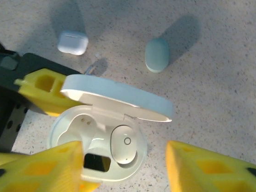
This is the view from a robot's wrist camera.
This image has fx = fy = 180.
Gripper aimed at the pale oval case at (156, 55), within 2 inches? True or false?
False
What forward advance puts the fingertips level with the small closed white case at (72, 42), in inches? Roughly is fine. Just the number.
11
Do you need to move left to be aligned with the round white plastic charging case at (98, 148)? True or false?
True
Is the small closed white case at (72, 42) to your left, gripper-wise? True or false?
True
